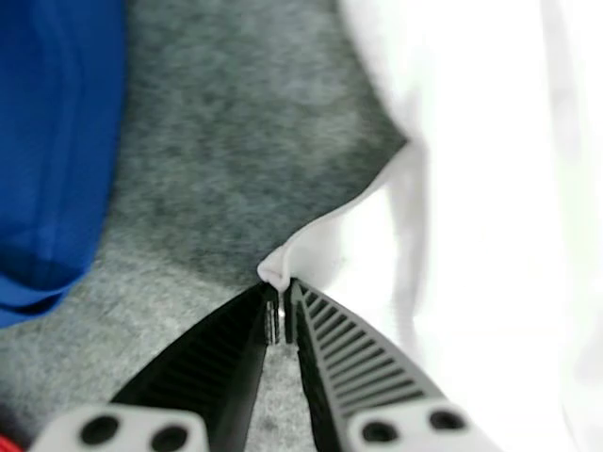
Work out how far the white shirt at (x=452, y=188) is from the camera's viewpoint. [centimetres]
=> 11.1 centimetres.
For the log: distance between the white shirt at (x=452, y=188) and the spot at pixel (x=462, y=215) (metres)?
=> 0.008 metres.
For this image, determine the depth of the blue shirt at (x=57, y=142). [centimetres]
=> 10.1 centimetres.
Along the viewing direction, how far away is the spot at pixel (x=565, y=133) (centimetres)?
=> 10.9 centimetres.
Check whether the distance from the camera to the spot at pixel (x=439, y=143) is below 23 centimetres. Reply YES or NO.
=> YES.
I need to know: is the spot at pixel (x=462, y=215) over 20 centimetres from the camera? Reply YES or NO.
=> NO.
